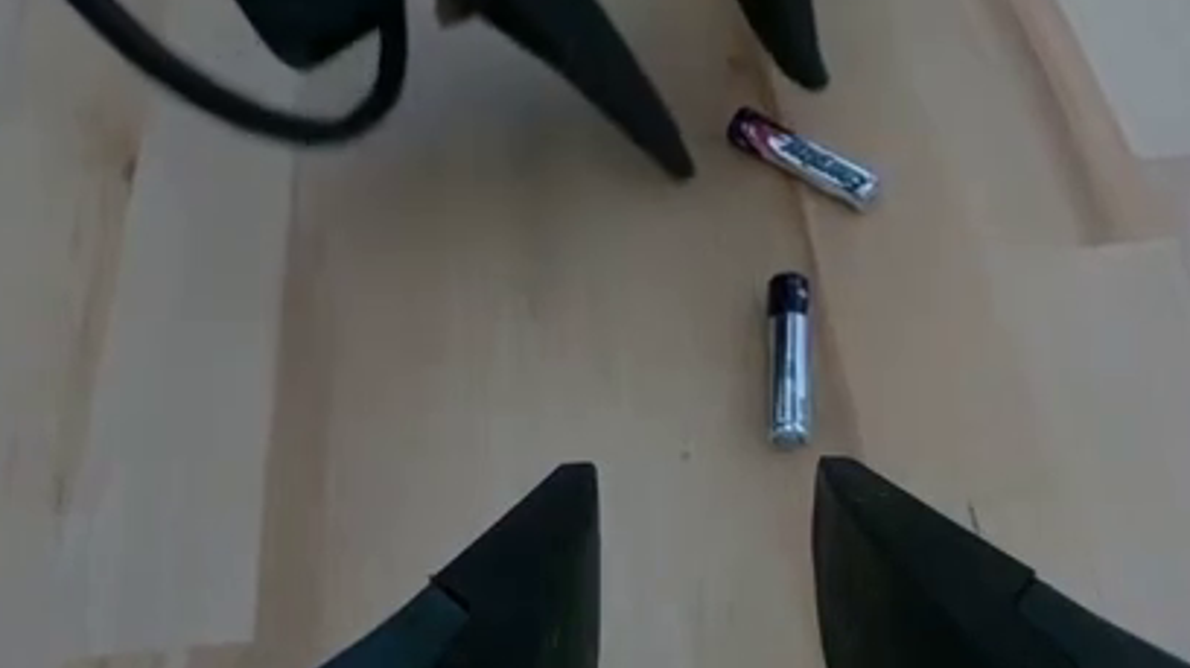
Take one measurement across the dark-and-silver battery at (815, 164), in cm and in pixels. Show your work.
Actual size ≈ 4.3 cm
Endpoints: (734, 123), (876, 196)
Size in pixels = √((876 - 734)² + (196 - 123)²) = 160 px
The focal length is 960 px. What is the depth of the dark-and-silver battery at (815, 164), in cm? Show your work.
Depth = focal length × actual size / size in pixels = 960 × 4.3 / 160 = 25.8 cm
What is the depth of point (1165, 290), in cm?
23.7
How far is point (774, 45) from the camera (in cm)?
25.4
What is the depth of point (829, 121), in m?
0.269
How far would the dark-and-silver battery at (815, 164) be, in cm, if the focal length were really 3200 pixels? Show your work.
Depth = focal length × actual size / size in pixels = 3200 × 4.3 / 160 = 86.0 cm
